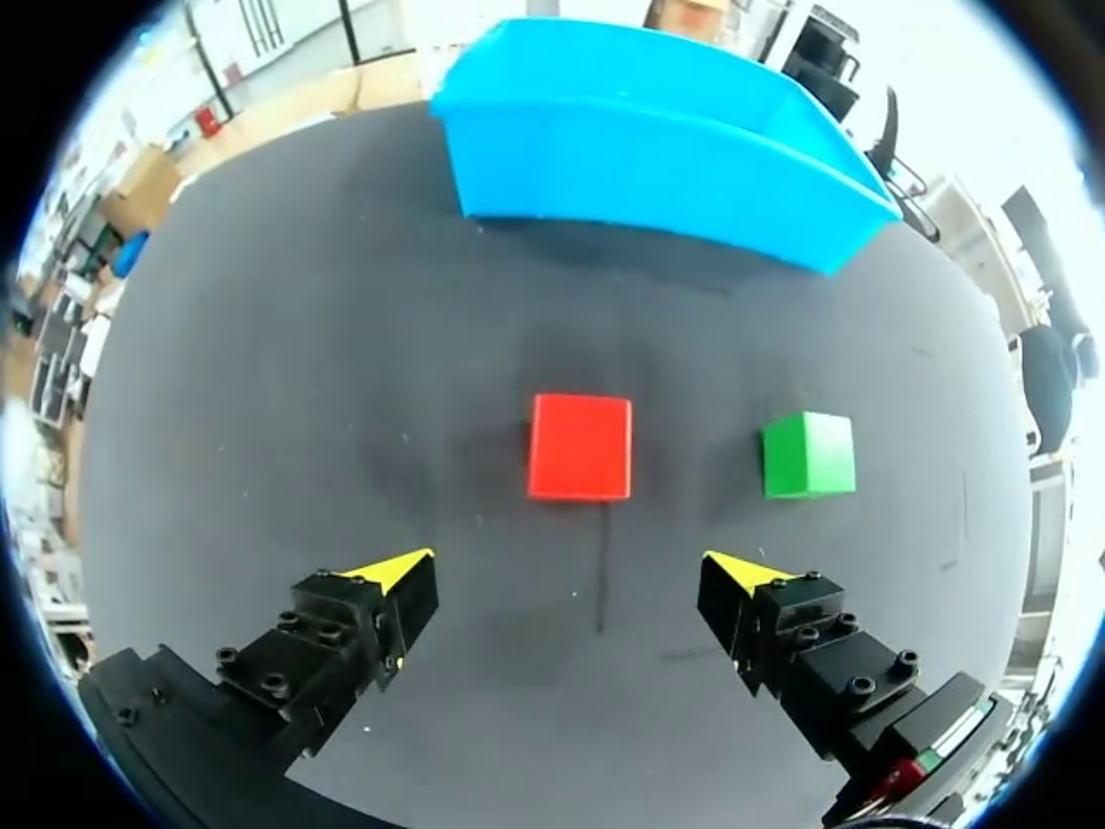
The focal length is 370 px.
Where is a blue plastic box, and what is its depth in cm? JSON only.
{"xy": [656, 145], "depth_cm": 11.1}
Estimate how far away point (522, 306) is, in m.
0.146
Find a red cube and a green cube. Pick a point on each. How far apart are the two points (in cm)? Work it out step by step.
Red cube: pixel (582, 446), depth ≈ 10.5 cm
Green cube: pixel (810, 453), depth ≈ 11.2 cm
Offset across the image ≈ 8.4 cm
Depth offset = 11.2 - 10.5 = 0.7 cm
Distance = √(offset across the image² + depth offset²) = √(8.4² + 0.7²) = 8.4 cm
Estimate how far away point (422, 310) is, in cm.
14.2
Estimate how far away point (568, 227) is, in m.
0.159
